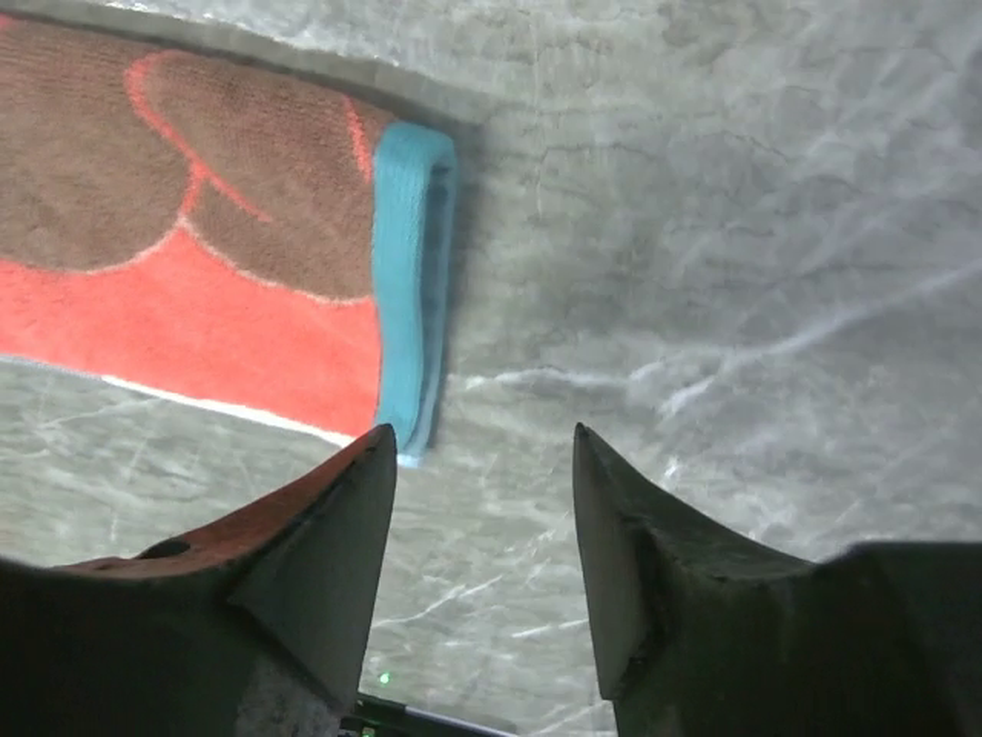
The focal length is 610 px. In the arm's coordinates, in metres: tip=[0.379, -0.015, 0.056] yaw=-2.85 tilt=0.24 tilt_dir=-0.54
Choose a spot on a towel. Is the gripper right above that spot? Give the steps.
Towel: at (226, 231)
Spot straight below the gripper: (510, 335)
Offset right in the image ≈ -0.078 m
Offset up in the image ≈ 0.032 m
Image right, in the arm's axes = (cos(yaw), sin(yaw)) = (cos(-2.85), sin(-2.85)) = (-0.958, -0.287)
Image up, in the arm's axes = (-sin(yaw), cos(yaw)) = (0.287, -0.958)
Move = offset right · image right + offset up · image up = -0.078 · (-0.958, -0.287) + 0.032 · (0.287, -0.958) = (0.084, -0.008) m
Target = tip + move = (0.379, -0.015) + (0.084, -0.008) = (0.463, -0.023) m
Distance to move = √(0.084² + (-0.008)²) = 0.084 m
Lined up (within 0.02 m)? 0.084 ≥ 0.02, so no
